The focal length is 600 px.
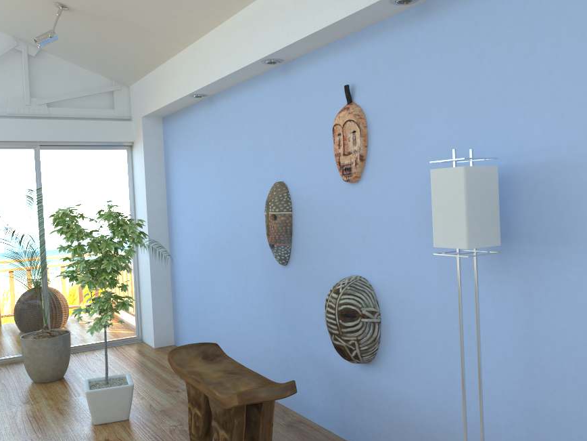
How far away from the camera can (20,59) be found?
5.47 metres

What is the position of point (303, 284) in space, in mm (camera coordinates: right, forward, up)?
(60, 3674, -393)

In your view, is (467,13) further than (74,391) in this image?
No

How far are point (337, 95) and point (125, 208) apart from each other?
11.2ft

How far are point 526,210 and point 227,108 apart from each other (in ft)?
8.91

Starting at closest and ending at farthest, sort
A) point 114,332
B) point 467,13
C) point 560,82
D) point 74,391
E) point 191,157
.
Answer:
point 560,82 < point 467,13 < point 74,391 < point 191,157 < point 114,332

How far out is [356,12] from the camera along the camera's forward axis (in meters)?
2.75

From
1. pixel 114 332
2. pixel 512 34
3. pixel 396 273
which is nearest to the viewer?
pixel 512 34

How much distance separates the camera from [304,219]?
361 centimetres

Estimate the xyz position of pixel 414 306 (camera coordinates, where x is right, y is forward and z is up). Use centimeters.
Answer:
(57, 282, -40)

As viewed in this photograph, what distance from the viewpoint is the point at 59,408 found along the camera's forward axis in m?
4.11

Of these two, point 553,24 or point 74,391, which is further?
point 74,391

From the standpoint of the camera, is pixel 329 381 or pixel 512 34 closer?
pixel 512 34

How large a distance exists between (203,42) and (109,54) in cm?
133

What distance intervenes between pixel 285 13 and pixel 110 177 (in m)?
3.25

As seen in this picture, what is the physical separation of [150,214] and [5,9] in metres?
2.11

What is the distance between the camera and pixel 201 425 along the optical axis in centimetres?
323

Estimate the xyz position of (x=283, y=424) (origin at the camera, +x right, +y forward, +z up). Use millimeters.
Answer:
(-60, 3648, -1235)

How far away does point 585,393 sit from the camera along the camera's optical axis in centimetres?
209

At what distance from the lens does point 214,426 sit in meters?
3.10

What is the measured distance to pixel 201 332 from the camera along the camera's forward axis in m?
5.20

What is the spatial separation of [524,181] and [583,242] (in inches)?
12.5

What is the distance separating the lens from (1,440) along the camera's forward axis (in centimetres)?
358
